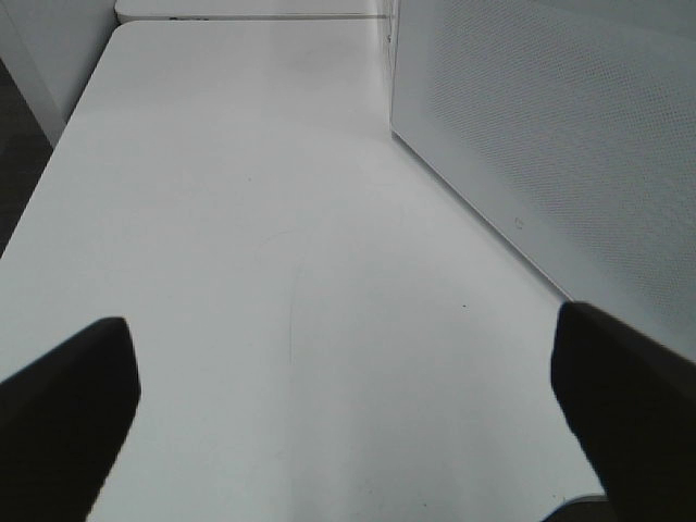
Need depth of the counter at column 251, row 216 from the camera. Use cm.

48.6 cm.

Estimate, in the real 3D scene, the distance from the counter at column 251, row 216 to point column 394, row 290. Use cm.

14.8 cm.

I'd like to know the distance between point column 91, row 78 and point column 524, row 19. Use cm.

49.4 cm.

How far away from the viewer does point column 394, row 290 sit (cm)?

43.5 cm.

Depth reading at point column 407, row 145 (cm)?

54.5 cm.

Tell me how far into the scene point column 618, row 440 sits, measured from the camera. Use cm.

9.9 cm.

